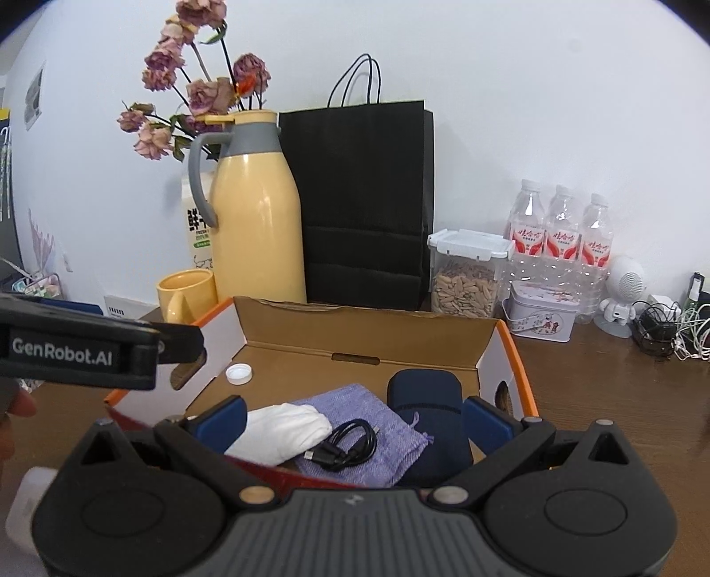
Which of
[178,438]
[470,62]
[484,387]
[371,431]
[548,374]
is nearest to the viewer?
[178,438]

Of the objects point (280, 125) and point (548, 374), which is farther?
point (280, 125)

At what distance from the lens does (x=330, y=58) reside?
1.557 feet

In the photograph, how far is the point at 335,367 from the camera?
0.385 m

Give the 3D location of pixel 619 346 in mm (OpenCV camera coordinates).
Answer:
(431, 42, 412)

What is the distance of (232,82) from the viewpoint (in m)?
0.383

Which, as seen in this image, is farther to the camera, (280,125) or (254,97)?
(280,125)

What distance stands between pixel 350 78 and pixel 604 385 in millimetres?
632

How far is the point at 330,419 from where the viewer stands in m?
0.296

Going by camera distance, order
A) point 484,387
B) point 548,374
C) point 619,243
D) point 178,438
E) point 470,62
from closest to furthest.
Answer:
point 178,438, point 484,387, point 548,374, point 470,62, point 619,243

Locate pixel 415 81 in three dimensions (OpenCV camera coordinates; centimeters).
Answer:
(10.2, -41.4, 45.4)

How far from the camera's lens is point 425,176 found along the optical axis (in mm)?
433

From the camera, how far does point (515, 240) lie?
47.4cm

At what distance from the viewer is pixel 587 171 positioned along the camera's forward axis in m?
0.415

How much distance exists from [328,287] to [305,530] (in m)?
0.521

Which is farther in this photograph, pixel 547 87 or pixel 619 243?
pixel 619 243

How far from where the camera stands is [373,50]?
44.6cm

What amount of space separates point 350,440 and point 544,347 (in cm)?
32.7

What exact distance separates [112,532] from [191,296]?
44.7 cm

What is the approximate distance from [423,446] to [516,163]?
0.483 m

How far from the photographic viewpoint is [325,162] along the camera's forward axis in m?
0.479

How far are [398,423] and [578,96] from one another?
0.581 meters

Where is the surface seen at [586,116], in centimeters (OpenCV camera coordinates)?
(38.7, -34.3, 37.1)
